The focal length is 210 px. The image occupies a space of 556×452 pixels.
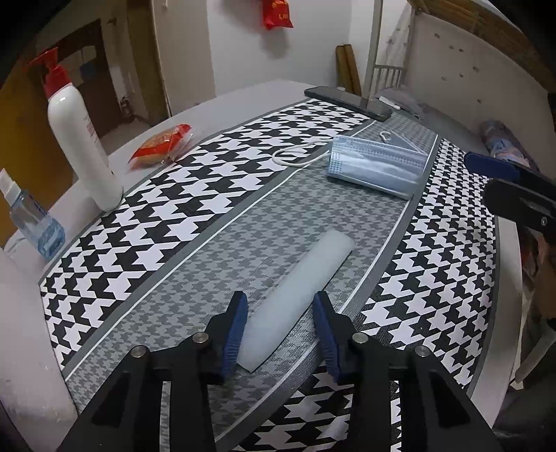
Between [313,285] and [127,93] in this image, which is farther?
[127,93]

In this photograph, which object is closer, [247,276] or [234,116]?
[247,276]

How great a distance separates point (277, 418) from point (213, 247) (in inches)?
4.81

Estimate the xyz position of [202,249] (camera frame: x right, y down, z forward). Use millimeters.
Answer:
(-57, 6, 150)

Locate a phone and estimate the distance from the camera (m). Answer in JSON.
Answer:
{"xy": [348, 103], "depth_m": 0.304}

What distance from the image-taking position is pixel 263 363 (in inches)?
4.22

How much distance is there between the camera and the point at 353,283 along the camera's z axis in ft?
0.44

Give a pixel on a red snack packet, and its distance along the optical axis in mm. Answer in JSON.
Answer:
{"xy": [163, 146], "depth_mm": 204}

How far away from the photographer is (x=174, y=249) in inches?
5.93

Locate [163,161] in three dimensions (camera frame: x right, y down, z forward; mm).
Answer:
(-141, -97, 217)

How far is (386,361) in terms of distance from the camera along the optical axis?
2.43 inches

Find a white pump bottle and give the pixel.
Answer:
[83, 146]

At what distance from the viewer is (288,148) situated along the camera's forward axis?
0.22m

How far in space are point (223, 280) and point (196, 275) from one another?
2.0cm

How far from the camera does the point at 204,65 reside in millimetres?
873

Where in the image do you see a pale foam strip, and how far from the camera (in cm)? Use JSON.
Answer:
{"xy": [295, 299], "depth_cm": 12.2}

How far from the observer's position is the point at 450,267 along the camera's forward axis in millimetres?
138

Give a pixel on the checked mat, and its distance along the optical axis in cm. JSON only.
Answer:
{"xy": [195, 195], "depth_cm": 18.4}

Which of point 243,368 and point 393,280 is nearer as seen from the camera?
point 243,368

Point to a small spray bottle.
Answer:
(33, 219)

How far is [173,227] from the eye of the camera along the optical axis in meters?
0.16

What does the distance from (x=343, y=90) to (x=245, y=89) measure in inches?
73.91

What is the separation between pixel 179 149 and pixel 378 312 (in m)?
0.26
